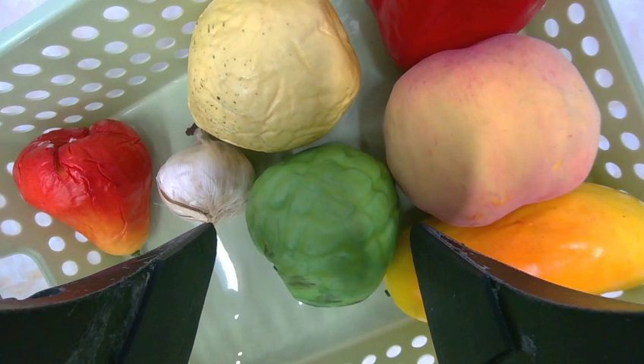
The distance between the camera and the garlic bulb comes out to 15.4 cm.
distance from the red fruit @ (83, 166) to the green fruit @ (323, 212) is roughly 11.5 cm
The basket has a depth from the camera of 14.0 cm.
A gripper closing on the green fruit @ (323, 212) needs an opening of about 6.0 cm.
